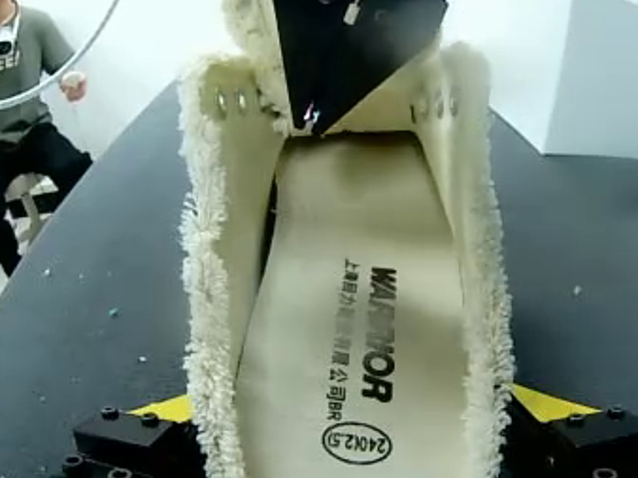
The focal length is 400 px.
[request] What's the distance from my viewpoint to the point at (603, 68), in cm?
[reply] 22.6 cm.
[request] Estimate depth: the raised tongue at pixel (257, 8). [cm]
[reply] 12.2 cm.
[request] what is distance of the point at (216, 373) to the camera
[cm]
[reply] 8.1 cm.
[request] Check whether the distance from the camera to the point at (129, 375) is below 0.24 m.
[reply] Yes.
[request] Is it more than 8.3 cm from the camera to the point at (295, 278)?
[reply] Yes.
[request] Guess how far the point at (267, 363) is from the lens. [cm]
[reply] 10.5 cm.
